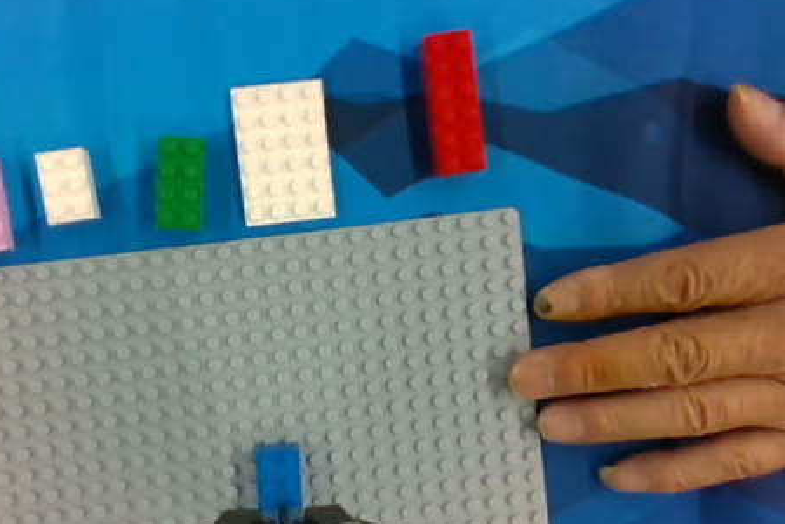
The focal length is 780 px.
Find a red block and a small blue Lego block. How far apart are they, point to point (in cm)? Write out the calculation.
Red block: pixel (451, 98), depth ≈ 27.0 cm
Small blue Lego block: pixel (277, 456), depth ≈ 27.8 cm
Difference across the image ≈ 13.8 cm
Depth difference = 27.8 - 27.0 = 0.8 cm
Total distance = √(difference across the image² + depth difference²) = √(13.8² + 0.8²) = 13.8 cm
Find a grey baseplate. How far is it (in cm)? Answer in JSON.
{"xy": [2, 420], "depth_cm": 28.5}
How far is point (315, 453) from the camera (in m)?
0.29
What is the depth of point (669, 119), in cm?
28.3
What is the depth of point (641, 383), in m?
0.27
